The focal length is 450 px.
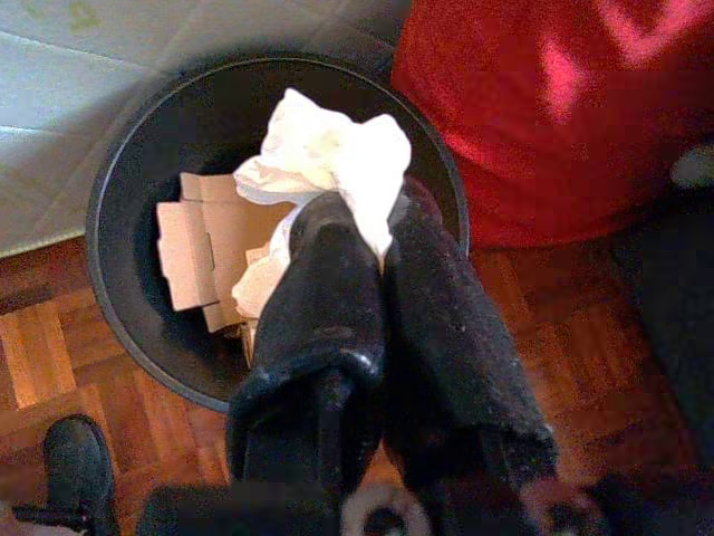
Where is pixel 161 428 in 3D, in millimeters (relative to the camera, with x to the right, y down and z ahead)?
(-251, 212, 575)

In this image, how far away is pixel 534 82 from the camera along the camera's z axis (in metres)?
0.303

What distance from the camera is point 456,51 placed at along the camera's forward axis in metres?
0.306

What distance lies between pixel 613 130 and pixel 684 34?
0.089 m

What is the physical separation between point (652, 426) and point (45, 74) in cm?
78.0

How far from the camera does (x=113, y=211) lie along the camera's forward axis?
354 mm

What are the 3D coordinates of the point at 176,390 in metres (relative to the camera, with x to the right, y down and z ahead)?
(-0.124, 0.088, 0.310)

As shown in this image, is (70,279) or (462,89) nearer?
(462,89)

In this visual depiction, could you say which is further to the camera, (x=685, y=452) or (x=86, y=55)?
(x=685, y=452)

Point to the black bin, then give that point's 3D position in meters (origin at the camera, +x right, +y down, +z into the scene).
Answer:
(123, 184), at (-0.189, -0.063, 0.363)

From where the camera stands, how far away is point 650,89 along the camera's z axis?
315mm

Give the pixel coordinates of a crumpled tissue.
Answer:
(328,168)

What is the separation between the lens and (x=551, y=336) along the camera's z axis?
63.1 centimetres

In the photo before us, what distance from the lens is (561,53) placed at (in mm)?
278

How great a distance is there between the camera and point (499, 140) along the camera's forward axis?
0.369m

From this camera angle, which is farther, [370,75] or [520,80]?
[370,75]

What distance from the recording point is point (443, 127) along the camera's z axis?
0.374 metres

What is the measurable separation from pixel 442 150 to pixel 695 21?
0.172 metres

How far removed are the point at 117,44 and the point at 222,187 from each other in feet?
0.532
